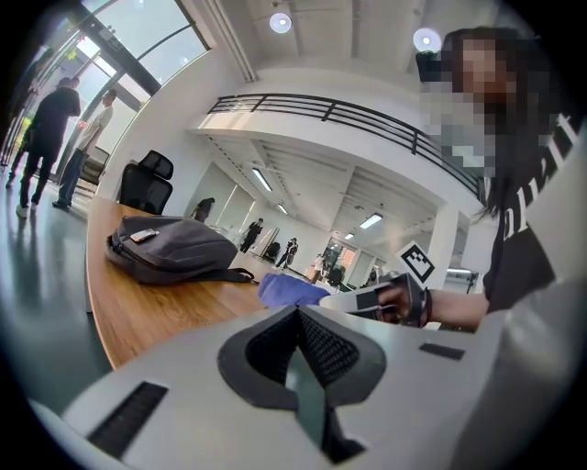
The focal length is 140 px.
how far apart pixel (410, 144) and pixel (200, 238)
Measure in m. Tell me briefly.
Roughly 3.03 m in a straight line.

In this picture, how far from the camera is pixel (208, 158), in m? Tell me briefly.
Depth: 3.33 m.

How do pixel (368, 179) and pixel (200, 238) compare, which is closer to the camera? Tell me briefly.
Pixel (200, 238), I think.

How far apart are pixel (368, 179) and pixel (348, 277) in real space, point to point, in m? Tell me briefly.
Looks like 3.38 m.

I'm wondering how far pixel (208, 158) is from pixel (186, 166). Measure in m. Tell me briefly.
Just about 0.73 m.

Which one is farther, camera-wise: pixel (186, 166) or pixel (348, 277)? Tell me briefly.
Pixel (348, 277), by depth.

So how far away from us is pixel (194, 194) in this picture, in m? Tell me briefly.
Maybe 3.45 m.

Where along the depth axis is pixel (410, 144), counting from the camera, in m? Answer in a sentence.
Its depth is about 1.69 m.

